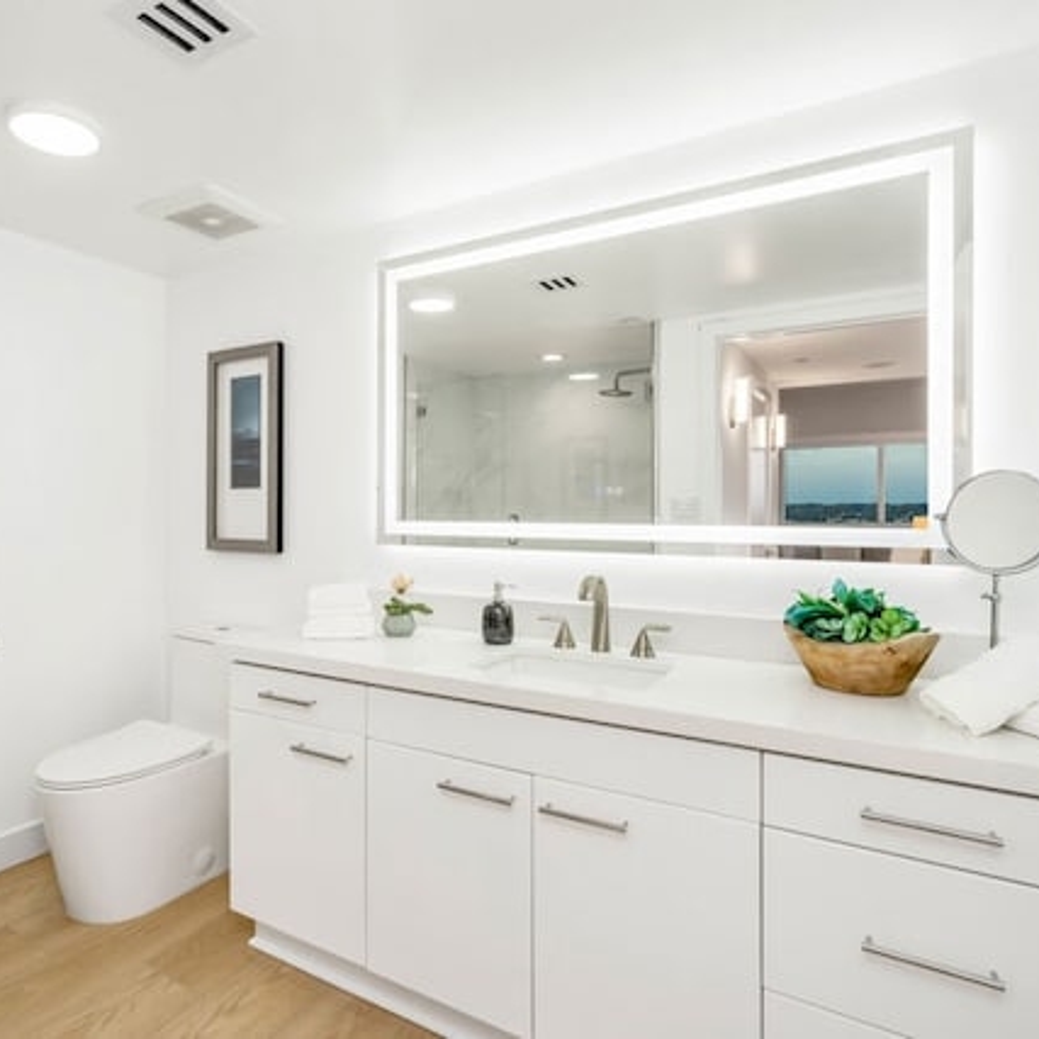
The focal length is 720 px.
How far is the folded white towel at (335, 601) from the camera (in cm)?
222.3
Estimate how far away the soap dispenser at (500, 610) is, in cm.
209.2
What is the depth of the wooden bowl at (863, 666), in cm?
144.1
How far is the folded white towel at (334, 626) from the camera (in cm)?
217.2
